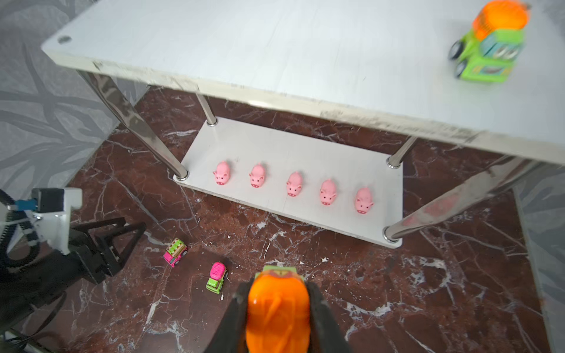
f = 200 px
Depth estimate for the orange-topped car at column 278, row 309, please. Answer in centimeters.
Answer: 7.2
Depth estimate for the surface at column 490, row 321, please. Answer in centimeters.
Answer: 37.1
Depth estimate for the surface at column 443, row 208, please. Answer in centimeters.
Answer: 25.6
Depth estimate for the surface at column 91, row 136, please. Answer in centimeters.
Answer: 64.7
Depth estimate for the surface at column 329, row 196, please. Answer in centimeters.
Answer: 40.0
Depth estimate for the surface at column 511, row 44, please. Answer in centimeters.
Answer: 13.8
